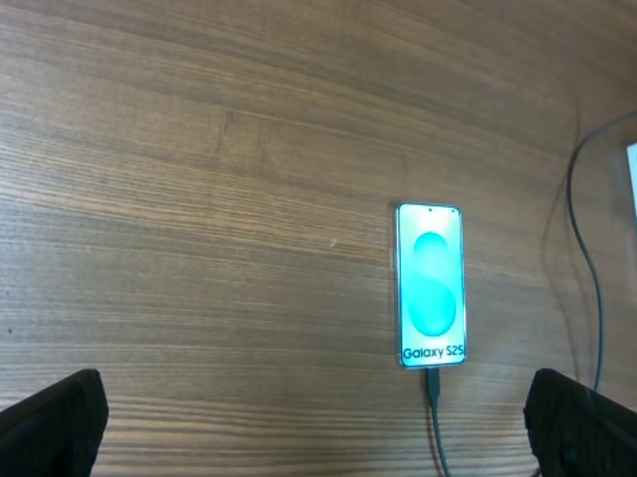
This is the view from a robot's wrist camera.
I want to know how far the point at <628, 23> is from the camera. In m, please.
0.567 meters.
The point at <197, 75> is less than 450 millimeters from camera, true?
Yes.
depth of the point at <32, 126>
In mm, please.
296 millimeters.
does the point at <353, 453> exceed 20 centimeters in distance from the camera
Yes.
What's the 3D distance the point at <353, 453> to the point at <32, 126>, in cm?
34.3 centimeters.
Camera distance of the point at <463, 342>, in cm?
39.6 centimeters.
